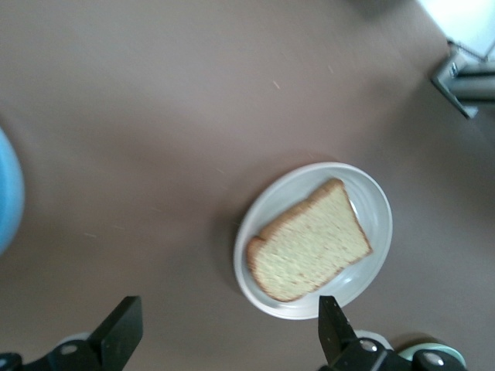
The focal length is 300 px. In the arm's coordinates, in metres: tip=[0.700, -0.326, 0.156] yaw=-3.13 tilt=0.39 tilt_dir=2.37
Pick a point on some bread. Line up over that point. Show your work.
Bread: pixel (317, 239)
Where the gripper would land: (194, 193)
Error right in the image ~ 0.141 m
Error up in the image ~ -0.073 m
Image right, in the arm's axes = (cos(yaw), sin(yaw)) = (cos(-3.13), sin(-3.13)) = (-1.000, -0.012)
Image up, in the arm's axes = (-sin(yaw), cos(yaw)) = (0.012, -1.000)
Move = error right * image right + error up * image up = 0.141 * (-1.000, -0.012) + (-0.073) * (0.012, -1.000) = (-0.142, 0.071) m
New position = tip + move = (0.700, -0.326) + (-0.142, 0.071) = (0.558, -0.255) m
Distance to move = sqrt((-0.142)**2 + 0.071**2) = 0.159 m
Lined up to begin with (within 0.02 m)? 0.159 >= 0.02, so no
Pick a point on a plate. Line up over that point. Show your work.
Plate: pixel (296, 185)
Where the gripper would land: (194, 193)
Error right in the image ~ 0.113 m
Error up in the image ~ 0.000 m
Image right, in the arm's axes = (cos(yaw), sin(yaw)) = (cos(-3.13), sin(-3.13)) = (-1.000, -0.012)
Image up, in the arm's axes = (-sin(yaw), cos(yaw)) = (0.012, -1.000)
Move = error right * image right + error up * image up = 0.113 * (-1.000, -0.012) + 0.000 * (0.012, -1.000) = (-0.113, -0.001) m
New position = tip + move = (0.700, -0.326) + (-0.113, -0.001) = (0.587, -0.327) m
Distance to move = sqrt((-0.113)**2 + (-0.001)**2) = 0.113 m
Lined up to begin with (within 0.02 m)? 0.113 >= 0.02, so no
